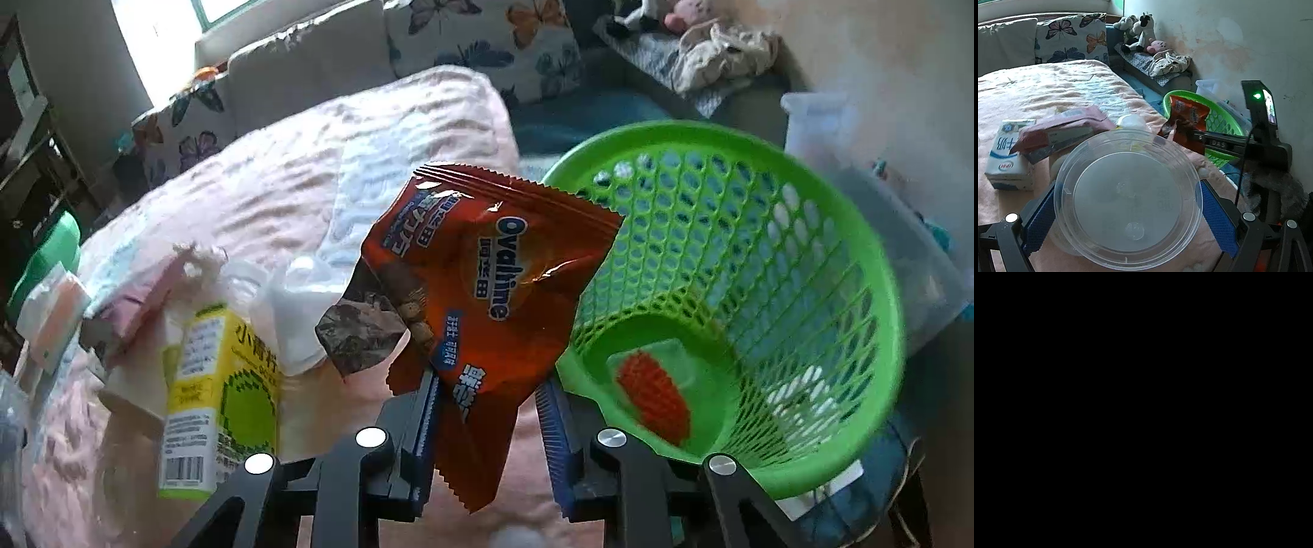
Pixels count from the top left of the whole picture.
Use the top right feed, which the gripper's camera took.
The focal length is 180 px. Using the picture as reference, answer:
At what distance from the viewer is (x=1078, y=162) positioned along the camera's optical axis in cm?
10.8

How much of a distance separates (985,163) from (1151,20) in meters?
1.443

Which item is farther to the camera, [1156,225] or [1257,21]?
[1257,21]

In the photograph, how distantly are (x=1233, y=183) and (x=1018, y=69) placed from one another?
3.191 feet

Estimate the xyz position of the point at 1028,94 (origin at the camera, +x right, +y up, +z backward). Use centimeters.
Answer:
(-28.2, 10.2, -34.9)

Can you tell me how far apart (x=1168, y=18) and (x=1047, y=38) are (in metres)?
0.934

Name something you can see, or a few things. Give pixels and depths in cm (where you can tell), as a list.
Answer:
- clear round plastic container [1126,193]
- pink wrapper [1066,128]: 18.2 cm
- white milk carton [1006,153]
- basket [1223,122]: 54.7 cm

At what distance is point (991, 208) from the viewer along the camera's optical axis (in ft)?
0.486

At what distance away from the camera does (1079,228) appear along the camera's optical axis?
9.1cm

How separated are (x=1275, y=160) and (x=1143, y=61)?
123.1 centimetres

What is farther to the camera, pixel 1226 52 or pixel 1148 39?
pixel 1148 39

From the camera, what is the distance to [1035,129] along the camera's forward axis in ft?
0.547

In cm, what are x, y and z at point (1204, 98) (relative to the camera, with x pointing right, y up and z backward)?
(20.1, 12.3, -55.8)

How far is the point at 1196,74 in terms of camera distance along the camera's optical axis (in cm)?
117.0

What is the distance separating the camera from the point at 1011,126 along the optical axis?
21.0 cm

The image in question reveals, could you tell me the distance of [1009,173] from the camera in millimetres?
160

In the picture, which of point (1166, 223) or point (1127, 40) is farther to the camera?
point (1127, 40)

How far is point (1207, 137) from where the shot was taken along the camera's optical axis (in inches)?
8.98
